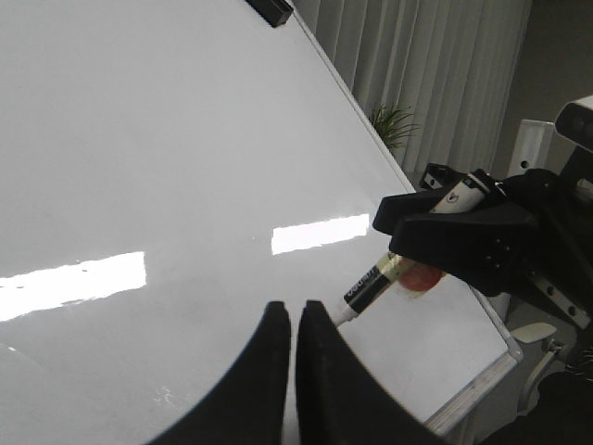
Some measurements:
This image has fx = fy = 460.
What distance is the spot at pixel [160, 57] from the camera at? 0.454m
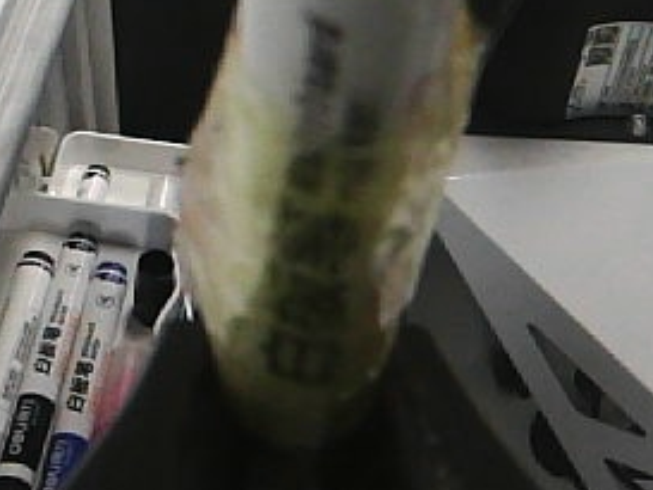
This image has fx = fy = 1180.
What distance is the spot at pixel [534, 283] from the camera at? 0.455m
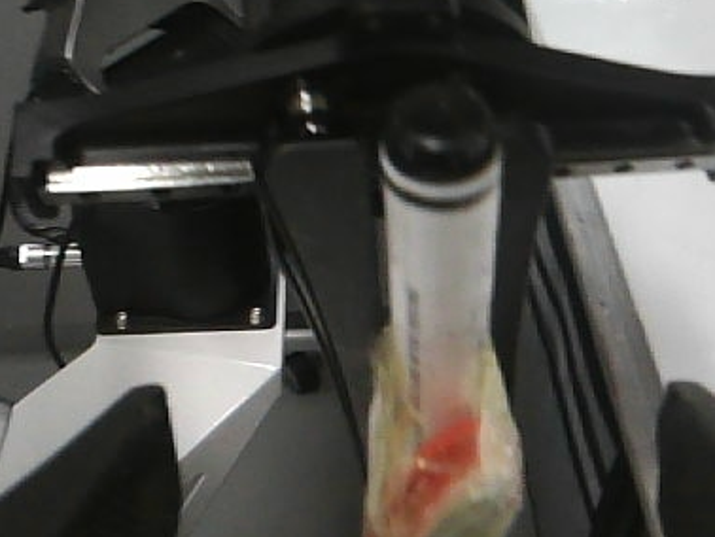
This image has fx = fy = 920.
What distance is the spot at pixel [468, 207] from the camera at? 0.116m
